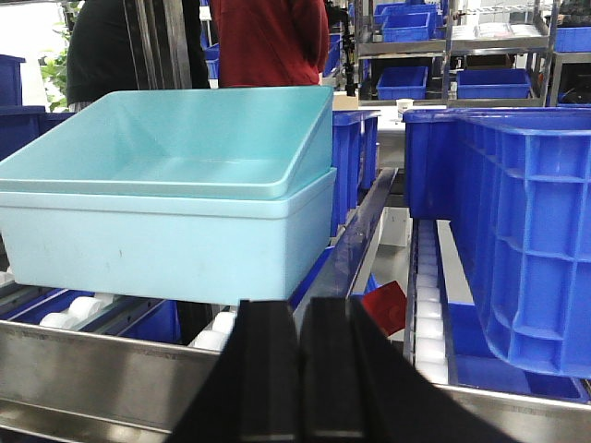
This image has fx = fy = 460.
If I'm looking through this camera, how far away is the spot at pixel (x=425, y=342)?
36.8 centimeters
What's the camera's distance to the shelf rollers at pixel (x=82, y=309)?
43.6 centimeters
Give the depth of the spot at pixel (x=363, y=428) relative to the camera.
7.5 centimeters
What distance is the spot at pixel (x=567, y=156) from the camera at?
27.8 centimeters
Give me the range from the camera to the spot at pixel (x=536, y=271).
30.0 centimeters
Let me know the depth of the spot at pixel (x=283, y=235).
38.8 centimeters
